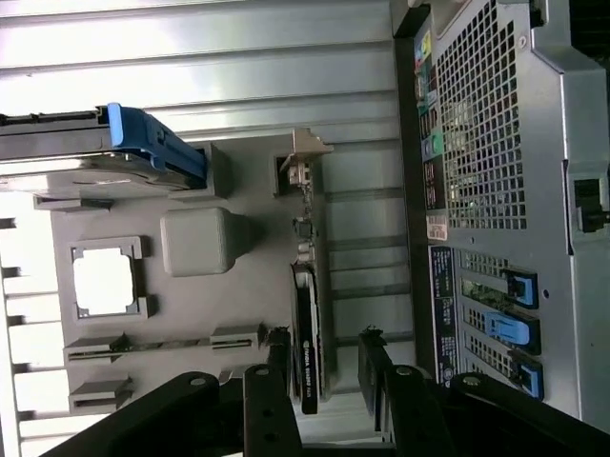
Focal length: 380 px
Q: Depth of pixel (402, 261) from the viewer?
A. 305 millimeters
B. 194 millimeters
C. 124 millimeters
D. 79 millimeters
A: A
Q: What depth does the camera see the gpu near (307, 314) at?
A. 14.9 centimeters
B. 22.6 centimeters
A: B
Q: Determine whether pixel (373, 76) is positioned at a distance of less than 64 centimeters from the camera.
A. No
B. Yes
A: B
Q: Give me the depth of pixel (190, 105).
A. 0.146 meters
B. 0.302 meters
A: B
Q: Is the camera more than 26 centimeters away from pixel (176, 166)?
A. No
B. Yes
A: A
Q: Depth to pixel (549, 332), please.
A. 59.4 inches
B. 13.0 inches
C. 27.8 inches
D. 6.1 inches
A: D
